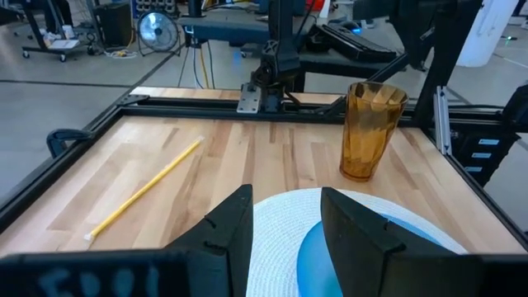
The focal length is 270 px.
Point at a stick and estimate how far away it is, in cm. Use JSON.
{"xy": [144, 190], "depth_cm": 43.6}
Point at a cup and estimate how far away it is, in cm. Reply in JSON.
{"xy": [371, 132], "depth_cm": 41.8}
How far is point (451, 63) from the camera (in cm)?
55.0
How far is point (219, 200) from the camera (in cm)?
42.5
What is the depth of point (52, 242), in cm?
35.3
